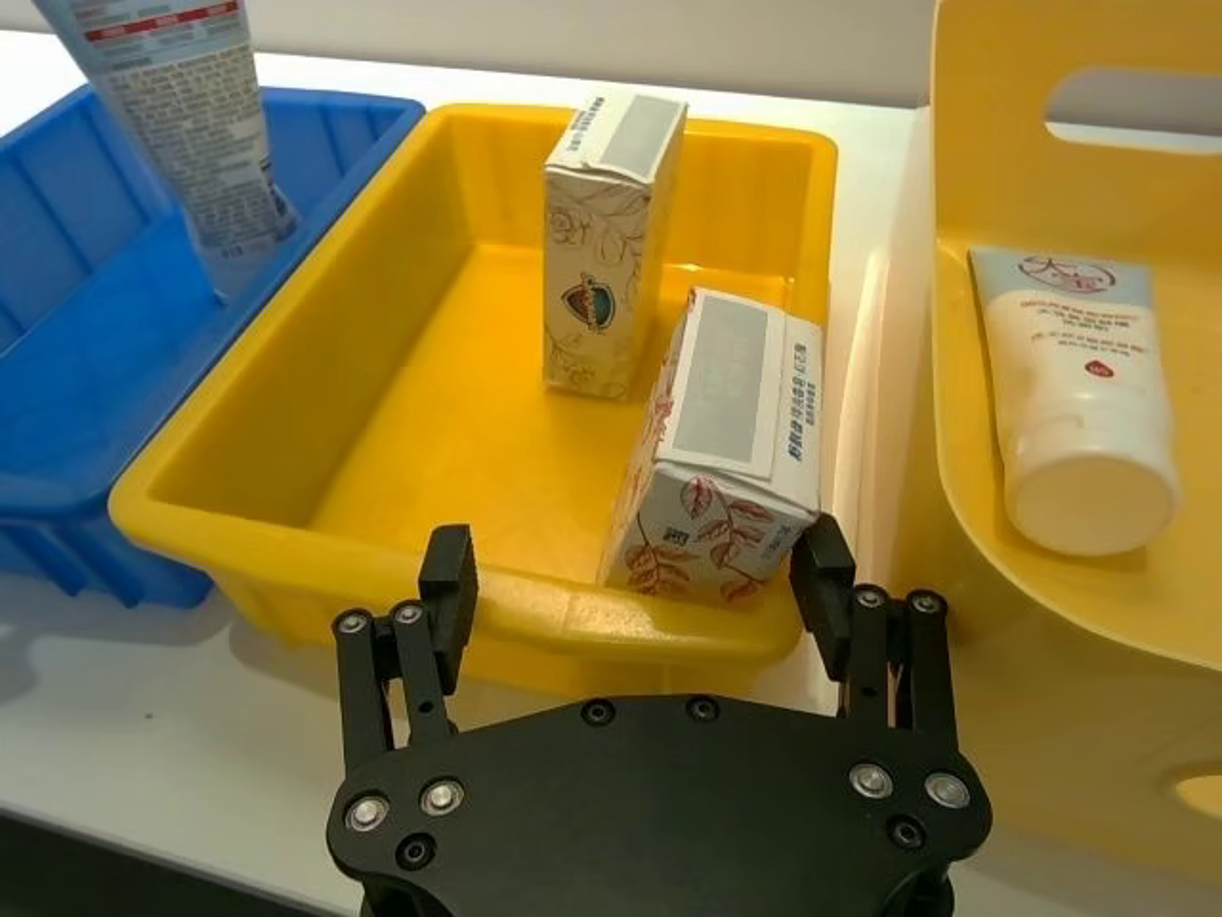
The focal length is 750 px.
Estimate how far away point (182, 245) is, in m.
0.37
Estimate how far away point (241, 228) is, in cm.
29.0
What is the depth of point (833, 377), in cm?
30.4
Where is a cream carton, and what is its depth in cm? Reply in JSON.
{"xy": [608, 237], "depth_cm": 23.4}
